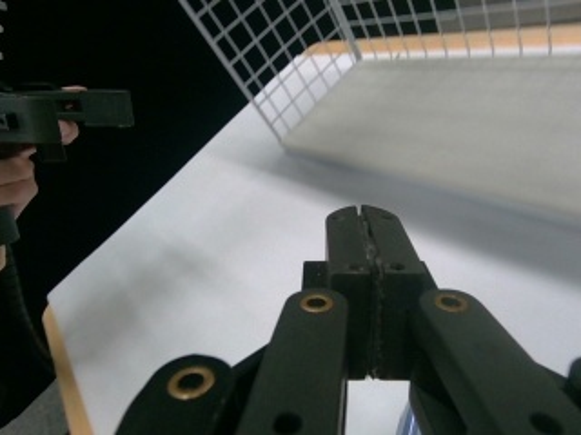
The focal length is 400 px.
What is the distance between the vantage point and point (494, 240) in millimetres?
250

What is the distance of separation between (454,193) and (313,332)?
256mm

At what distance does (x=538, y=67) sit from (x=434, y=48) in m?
0.133

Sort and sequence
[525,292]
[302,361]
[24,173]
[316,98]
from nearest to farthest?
[302,361]
[525,292]
[24,173]
[316,98]

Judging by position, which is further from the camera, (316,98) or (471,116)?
(316,98)

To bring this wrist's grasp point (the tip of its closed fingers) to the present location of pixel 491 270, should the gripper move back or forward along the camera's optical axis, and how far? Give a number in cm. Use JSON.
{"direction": "forward", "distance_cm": 12.7}

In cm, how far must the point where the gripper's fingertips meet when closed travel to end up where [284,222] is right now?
27.0

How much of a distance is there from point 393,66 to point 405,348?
1.381 ft

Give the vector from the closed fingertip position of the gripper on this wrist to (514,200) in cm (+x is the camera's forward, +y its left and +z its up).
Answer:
(13.5, -12.8, 1.8)

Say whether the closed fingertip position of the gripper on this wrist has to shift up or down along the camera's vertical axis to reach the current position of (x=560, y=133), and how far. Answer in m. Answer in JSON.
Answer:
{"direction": "up", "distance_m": 0.065}

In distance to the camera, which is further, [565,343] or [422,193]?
[422,193]

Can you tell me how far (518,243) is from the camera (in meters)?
0.239

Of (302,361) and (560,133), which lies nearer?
(302,361)

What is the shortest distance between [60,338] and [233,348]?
0.250 m

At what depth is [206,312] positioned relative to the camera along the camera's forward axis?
1.170 feet

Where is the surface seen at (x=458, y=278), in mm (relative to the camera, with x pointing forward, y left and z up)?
(248, -110, -40)

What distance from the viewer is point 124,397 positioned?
34.3 cm

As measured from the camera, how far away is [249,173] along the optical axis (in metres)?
0.469

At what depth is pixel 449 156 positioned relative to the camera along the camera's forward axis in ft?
0.979

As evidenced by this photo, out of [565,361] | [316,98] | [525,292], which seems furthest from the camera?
[316,98]

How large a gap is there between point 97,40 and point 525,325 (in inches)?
42.16

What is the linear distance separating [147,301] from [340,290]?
374 millimetres

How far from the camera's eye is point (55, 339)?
0.457 m

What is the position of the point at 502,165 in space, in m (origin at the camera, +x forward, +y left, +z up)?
(0.266, -0.150, 0.037)

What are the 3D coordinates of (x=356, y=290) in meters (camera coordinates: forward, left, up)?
(0.077, -0.013, -0.014)

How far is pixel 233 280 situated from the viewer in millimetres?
366

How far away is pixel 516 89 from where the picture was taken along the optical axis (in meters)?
0.305
